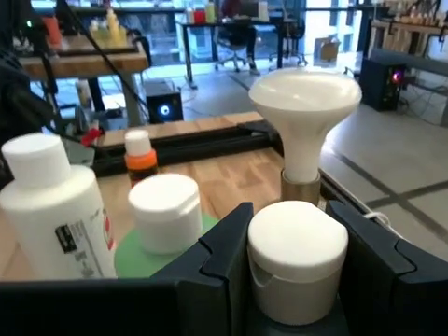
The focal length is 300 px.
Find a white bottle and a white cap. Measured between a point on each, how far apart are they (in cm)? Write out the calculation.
White bottle: pixel (49, 201), depth ≈ 16.6 cm
White cap: pixel (35, 155), depth ≈ 16.1 cm
Offset across the image ≈ 2.5 cm
Depth offset = 16.6 − 16.1 = 0.5 cm
Distance = √(offset across the image² + depth offset²) = √(2.5² + 0.5²) = 2.5 cm
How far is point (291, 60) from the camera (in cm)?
477.1
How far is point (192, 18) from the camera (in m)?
3.552
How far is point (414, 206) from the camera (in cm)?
178.7
